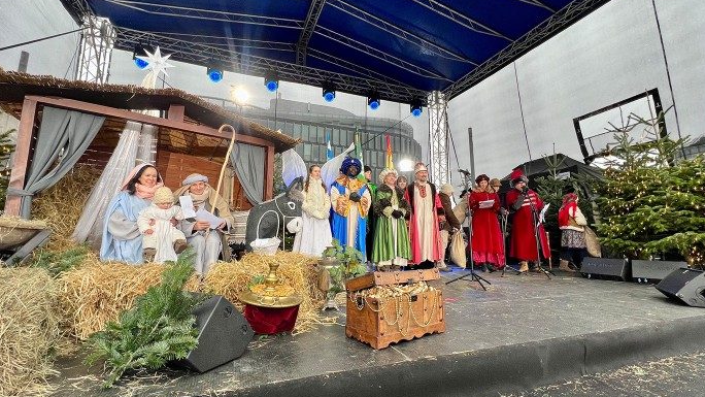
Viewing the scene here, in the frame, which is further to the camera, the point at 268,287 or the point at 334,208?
the point at 334,208

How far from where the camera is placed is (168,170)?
7622 millimetres

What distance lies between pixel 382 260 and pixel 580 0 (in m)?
8.28

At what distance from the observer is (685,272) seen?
12.2 ft

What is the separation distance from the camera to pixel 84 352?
220 cm

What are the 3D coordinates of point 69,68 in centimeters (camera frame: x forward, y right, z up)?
(789, -732, 336)

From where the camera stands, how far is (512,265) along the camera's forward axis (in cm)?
790

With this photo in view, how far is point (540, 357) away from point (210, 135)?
5.96m

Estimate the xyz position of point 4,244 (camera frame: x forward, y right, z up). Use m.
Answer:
(2.81, -3.17, -0.42)

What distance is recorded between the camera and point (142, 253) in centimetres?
361

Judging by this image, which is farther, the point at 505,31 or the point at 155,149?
the point at 505,31

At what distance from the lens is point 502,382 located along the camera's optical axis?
218 cm

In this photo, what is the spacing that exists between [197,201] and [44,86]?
286cm

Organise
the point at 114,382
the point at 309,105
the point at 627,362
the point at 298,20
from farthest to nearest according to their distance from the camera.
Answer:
the point at 309,105, the point at 298,20, the point at 627,362, the point at 114,382

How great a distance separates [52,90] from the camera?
4581 mm

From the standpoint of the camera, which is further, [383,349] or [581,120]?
[581,120]

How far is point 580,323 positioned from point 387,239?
9.21 feet

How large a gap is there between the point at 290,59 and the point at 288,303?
10.7 meters

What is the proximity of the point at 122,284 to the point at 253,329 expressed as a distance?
120cm

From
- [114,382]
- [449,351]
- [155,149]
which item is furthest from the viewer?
[155,149]

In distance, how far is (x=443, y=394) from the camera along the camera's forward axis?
2.01m

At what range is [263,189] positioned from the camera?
661 cm

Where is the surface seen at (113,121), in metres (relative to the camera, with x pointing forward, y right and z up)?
(5.66, -4.42, 1.43)
